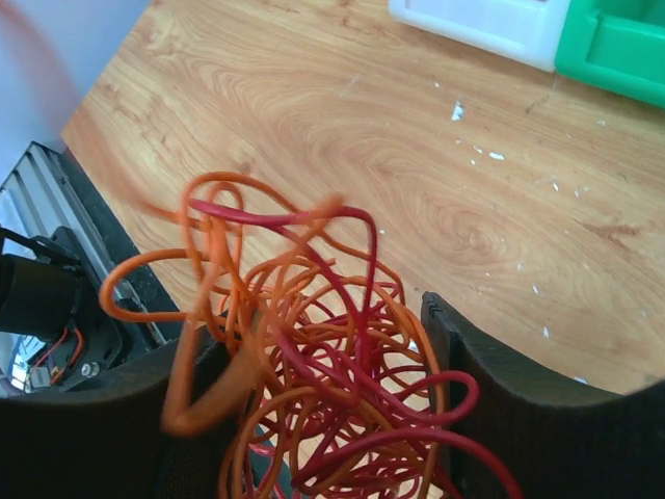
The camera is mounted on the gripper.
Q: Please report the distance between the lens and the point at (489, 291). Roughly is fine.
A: 9 in
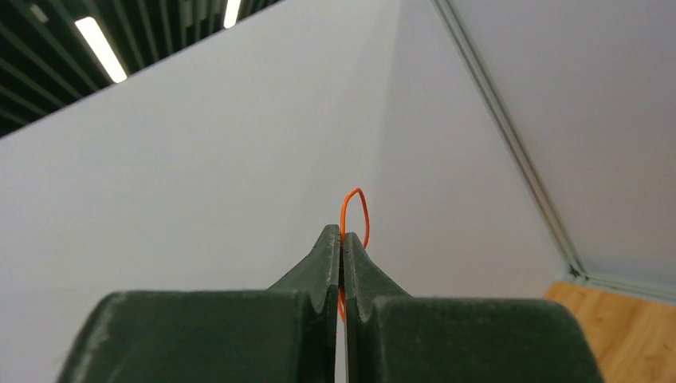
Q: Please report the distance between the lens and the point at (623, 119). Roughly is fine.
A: 26 in
